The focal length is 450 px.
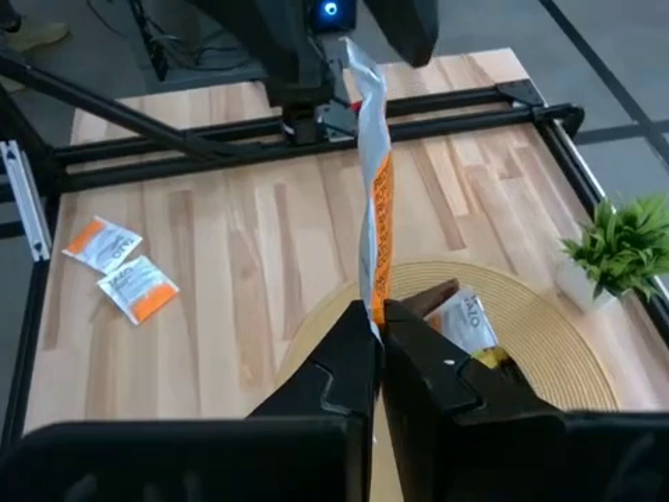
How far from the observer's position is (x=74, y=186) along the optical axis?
0.651 m

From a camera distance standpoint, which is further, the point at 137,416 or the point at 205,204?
the point at 205,204

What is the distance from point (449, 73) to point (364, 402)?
807mm

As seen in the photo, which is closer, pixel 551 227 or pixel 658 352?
pixel 658 352

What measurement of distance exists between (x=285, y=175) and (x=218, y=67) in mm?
1314

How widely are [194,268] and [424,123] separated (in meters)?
0.403

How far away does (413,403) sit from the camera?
0.080 m

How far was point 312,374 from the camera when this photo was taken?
0.230 feet

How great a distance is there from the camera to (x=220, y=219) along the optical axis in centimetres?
62.5

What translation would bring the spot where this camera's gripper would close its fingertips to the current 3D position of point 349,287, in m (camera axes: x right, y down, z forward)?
(0.006, 0.028, 0.457)

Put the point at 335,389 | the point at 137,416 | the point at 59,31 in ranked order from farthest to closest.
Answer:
the point at 59,31 > the point at 137,416 > the point at 335,389

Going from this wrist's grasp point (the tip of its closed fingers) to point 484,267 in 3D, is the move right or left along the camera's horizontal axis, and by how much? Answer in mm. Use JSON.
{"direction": "right", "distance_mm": 180}

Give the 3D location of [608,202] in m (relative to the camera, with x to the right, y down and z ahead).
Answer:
(0.294, -0.052, 0.478)

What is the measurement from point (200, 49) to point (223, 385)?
1670mm

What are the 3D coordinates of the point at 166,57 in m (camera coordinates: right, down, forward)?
(-0.627, -0.722, 1.687)

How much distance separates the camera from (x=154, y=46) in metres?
1.593

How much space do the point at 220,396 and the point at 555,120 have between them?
0.622 metres

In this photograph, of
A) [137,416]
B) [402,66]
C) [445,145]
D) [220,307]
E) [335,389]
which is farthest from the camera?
[402,66]

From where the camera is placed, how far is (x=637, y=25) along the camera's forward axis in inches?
88.78

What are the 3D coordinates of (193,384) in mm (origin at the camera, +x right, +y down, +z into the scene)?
(-158, 148, 507)

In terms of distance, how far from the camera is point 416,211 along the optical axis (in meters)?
0.627

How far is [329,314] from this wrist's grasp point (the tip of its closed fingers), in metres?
0.444

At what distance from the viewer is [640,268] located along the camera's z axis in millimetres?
449

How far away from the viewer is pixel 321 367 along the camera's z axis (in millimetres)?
73

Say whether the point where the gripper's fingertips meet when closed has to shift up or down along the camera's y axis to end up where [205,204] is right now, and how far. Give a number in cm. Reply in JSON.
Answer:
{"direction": "up", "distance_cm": 8.3}

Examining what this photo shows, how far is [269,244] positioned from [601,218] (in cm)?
39.1

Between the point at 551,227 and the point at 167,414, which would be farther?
the point at 551,227
